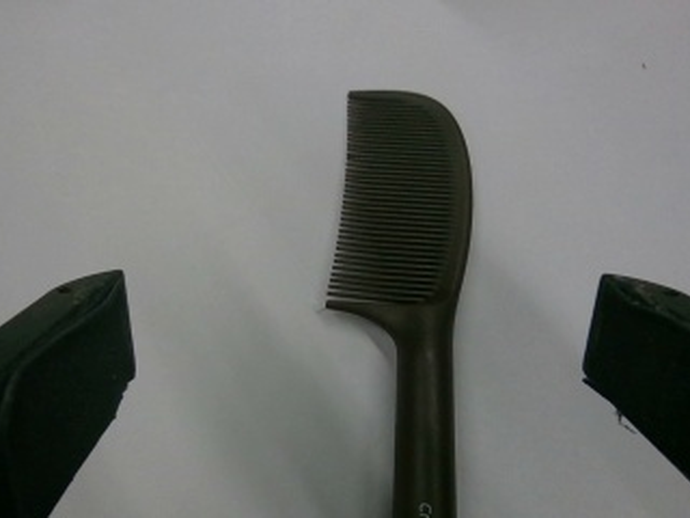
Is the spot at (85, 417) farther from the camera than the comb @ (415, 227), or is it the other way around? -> The comb @ (415, 227).
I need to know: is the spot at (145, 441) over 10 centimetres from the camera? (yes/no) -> Yes.
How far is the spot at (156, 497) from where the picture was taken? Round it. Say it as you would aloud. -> Fifteen centimetres.
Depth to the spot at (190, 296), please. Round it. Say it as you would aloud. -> Seventeen centimetres.
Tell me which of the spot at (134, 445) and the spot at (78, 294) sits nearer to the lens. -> The spot at (78, 294).
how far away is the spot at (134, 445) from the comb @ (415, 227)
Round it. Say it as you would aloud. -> Thirteen centimetres.
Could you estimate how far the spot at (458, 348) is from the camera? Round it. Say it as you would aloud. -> Seventeen centimetres.
